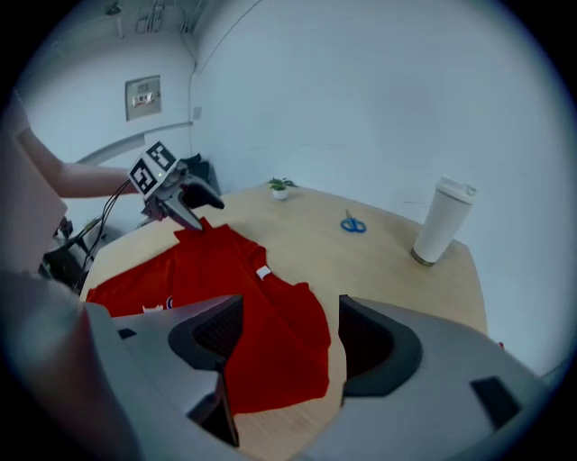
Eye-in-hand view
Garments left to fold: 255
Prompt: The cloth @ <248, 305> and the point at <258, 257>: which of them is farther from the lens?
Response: the point at <258, 257>

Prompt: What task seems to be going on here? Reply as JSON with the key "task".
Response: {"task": "handling or folding a red garment on a table"}

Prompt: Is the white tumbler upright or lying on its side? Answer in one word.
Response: Upright

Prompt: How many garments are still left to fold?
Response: There are 255 garments left to fold.

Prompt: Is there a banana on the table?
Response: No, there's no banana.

